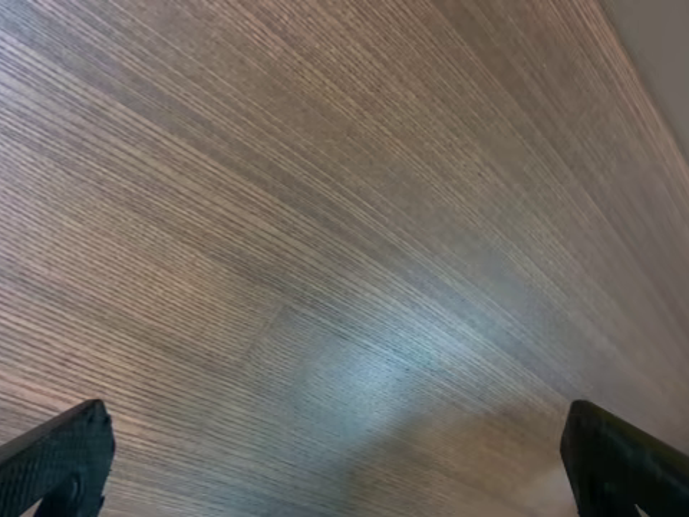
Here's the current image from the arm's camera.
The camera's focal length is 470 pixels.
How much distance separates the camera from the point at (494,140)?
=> 11.7 in
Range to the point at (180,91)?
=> 8.2 in
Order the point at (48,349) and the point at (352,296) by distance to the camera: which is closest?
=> The point at (48,349)
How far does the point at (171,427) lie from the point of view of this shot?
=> 9.4 in
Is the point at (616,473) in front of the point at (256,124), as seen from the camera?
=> Yes
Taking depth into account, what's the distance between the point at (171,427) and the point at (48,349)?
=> 2.8 in
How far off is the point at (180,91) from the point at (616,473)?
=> 8.3 in
